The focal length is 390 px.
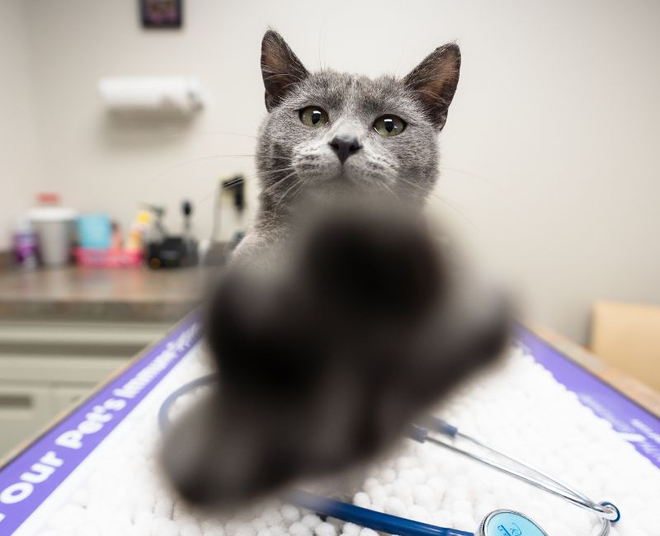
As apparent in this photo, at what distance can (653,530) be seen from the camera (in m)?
0.35

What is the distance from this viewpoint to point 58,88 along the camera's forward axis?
958 mm

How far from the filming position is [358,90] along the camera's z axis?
299 mm

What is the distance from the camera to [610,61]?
0.45 m

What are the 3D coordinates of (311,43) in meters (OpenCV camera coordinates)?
(-0.02, -0.21, 0.37)

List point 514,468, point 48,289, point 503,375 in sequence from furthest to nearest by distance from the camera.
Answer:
point 48,289
point 514,468
point 503,375

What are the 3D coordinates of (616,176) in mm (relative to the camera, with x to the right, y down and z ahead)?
(361, -116, 489)

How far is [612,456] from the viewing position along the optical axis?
0.45m

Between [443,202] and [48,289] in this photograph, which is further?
[48,289]

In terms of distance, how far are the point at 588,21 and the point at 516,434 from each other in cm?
50

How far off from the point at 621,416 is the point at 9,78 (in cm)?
167

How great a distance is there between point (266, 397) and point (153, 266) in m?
0.92

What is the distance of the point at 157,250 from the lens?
3.14 ft

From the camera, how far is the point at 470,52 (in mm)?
372

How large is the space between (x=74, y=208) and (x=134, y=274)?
272mm

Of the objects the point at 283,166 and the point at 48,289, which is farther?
the point at 48,289

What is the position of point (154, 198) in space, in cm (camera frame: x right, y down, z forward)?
(-37, -15, 83)

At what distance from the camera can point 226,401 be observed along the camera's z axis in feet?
0.71

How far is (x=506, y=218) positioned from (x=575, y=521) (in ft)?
0.96

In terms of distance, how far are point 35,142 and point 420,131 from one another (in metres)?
1.27

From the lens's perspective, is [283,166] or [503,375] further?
[283,166]

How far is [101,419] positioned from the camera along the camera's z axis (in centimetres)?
48

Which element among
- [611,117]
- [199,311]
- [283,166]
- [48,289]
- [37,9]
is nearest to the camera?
[199,311]
